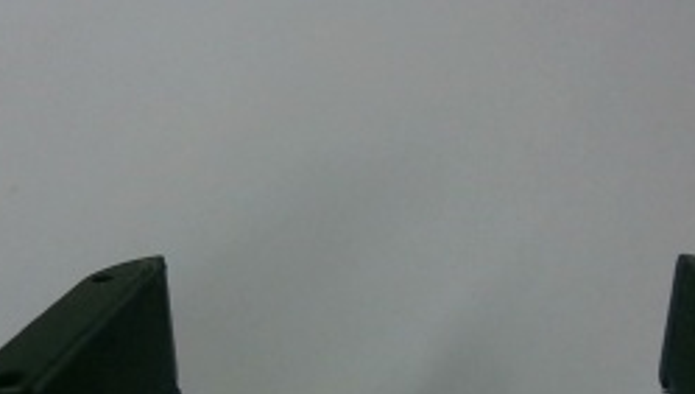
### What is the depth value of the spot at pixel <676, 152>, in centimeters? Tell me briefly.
Seen from the camera, the spot at pixel <676, 152> lies at a depth of 21.0 centimeters.

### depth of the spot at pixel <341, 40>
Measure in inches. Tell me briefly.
In camera coordinates, the spot at pixel <341, 40> has a depth of 10.3 inches.

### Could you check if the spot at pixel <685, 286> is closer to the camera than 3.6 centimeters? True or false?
False

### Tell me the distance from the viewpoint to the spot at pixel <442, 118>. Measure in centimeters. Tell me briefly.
Seen from the camera, the spot at pixel <442, 118> lies at a depth of 22.9 centimeters.

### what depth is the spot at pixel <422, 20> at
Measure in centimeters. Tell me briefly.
The spot at pixel <422, 20> appears at a camera distance of 26.9 centimeters.

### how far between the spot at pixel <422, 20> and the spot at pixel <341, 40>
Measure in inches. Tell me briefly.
Going straight from the spot at pixel <422, 20> to the spot at pixel <341, 40> covers 1.5 inches.

